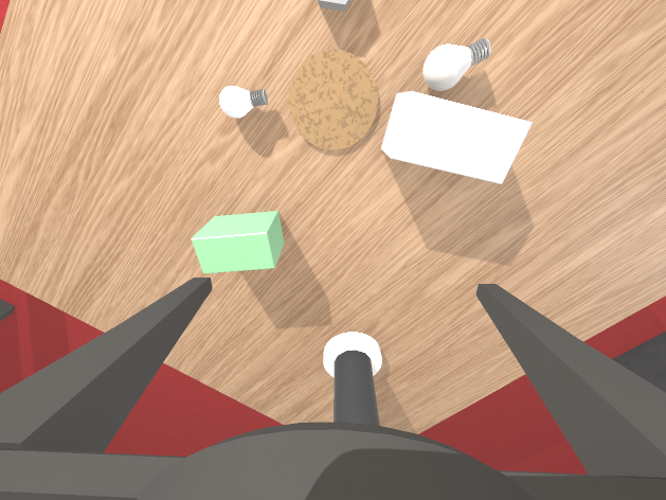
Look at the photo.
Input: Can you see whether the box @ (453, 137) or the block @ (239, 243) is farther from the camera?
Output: block
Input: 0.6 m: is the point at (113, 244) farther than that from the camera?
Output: Nope
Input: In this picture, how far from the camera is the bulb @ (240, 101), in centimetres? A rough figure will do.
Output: 26
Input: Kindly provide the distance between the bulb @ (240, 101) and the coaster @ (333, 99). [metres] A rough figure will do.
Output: 0.09
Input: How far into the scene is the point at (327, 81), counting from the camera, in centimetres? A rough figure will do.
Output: 27
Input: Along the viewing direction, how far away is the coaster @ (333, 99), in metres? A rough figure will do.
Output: 0.28
